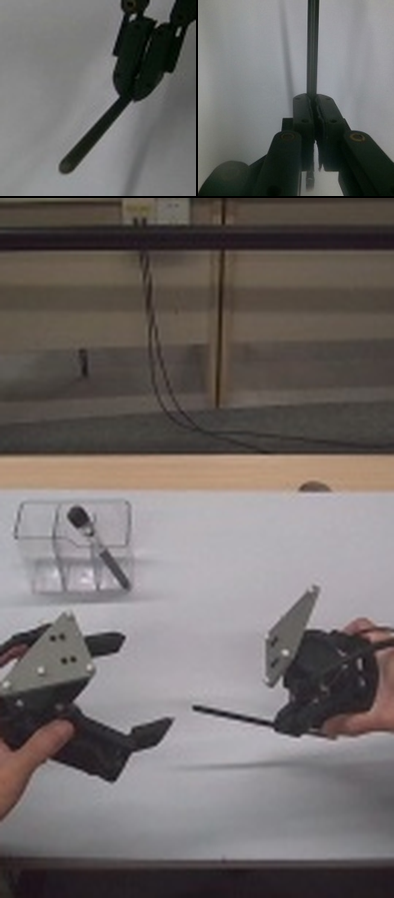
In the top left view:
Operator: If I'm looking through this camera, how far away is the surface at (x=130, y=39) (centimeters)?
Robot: 23.6 cm
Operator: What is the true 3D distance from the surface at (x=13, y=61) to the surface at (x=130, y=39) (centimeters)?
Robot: 12.8 cm
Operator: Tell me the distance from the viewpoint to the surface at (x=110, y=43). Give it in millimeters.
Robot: 370 mm
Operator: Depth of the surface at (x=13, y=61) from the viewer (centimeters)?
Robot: 33.6 cm
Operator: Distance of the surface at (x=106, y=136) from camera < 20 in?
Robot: yes
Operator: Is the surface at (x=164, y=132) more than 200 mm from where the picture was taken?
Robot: yes
